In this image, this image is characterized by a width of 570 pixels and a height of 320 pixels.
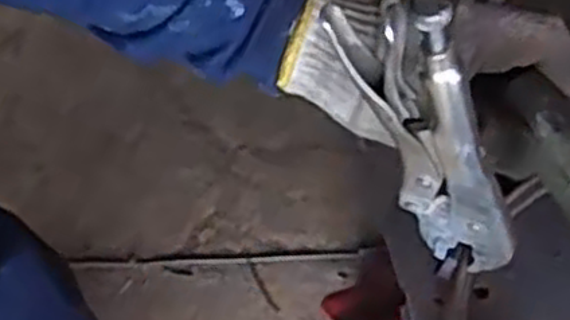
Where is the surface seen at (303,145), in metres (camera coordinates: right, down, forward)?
(0.027, -0.021, 1.400)

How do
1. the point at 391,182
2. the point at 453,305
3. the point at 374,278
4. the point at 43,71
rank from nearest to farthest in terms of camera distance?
1. the point at 453,305
2. the point at 374,278
3. the point at 391,182
4. the point at 43,71

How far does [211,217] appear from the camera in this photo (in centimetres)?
135.7

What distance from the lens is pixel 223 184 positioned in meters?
1.392

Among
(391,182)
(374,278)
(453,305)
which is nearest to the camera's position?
(453,305)

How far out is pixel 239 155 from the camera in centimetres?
141.1

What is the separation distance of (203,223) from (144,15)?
37.61 inches

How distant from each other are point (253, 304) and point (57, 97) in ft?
1.511

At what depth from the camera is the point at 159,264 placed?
1.316m

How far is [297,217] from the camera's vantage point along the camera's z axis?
53.37 inches

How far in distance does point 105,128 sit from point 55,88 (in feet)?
0.365

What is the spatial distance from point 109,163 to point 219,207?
7.26 inches

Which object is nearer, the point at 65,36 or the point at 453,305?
the point at 453,305

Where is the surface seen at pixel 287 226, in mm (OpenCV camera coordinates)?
(3, 96, 1350)

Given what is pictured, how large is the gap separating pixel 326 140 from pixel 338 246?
165 millimetres

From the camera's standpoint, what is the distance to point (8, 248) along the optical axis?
1.631 feet

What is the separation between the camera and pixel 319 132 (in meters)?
1.395

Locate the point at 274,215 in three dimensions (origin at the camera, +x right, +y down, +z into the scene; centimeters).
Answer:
(-1.5, 8.1, 136.1)

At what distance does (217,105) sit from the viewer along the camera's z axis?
1.446 metres

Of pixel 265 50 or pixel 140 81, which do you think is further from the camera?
pixel 140 81

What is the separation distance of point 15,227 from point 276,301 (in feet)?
2.659

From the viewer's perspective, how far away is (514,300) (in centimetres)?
44.7
